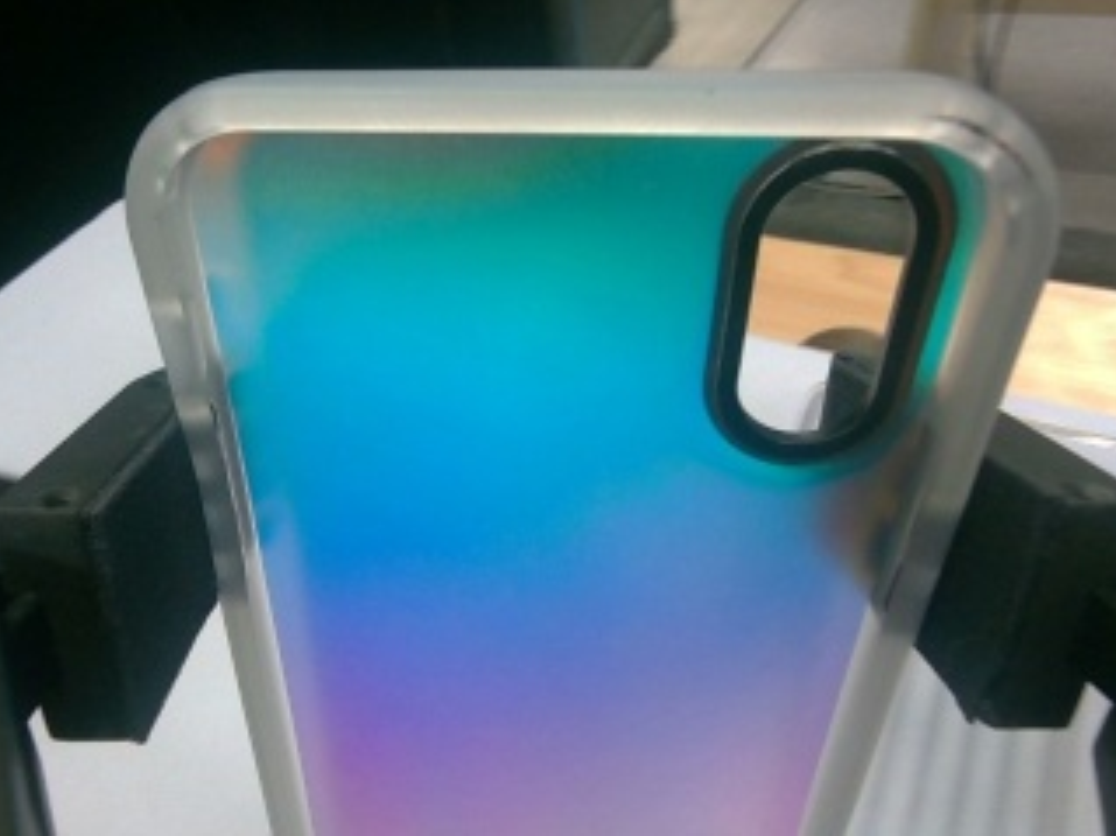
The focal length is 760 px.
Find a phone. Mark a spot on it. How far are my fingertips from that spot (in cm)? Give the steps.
Where the fingertips would meet: at (534, 460), depth ~ 11.2 cm
Phone: at (554, 564), depth ~ 8.8 cm
Ahead = object depth - fingertip depth = 8.8 - 11.2 = -2.4 cm
Right of the fingertips ~ 0.0 cm
Down from the fingertips ~ 1.1 cm
Straight-line distance = sqrt(ahead**2 + right**2 + down**2) = sqrt((-2.4)**2 + 0.0**2 + 1.1**2) = 2.6 cm
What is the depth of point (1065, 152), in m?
1.441
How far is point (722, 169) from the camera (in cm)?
6.6
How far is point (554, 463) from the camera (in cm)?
8.2
